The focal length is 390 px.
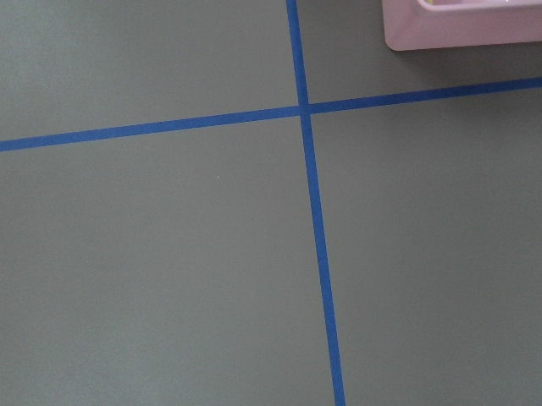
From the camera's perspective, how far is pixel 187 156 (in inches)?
15.02

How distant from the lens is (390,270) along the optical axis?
15.16 inches

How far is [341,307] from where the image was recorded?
0.385m

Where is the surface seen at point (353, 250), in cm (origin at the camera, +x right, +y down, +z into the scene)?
(8.0, 4.4, 38.4)

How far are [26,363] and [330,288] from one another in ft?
1.007

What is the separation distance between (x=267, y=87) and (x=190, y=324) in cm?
24.2

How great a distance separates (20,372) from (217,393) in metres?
0.194

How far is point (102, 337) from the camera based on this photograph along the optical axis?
384mm

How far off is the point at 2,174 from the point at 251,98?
0.831 feet

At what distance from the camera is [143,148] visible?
38.1cm

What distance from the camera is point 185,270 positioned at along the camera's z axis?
0.384 meters

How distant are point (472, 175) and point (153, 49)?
1.088 ft

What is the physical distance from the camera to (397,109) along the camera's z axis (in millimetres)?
382

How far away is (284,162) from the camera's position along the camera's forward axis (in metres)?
0.382

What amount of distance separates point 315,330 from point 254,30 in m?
0.297

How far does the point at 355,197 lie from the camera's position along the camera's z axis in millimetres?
383

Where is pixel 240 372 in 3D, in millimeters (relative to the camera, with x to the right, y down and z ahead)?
(-31, 164, 386)

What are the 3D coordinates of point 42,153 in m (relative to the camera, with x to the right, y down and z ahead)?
(-0.221, -0.050, 0.380)
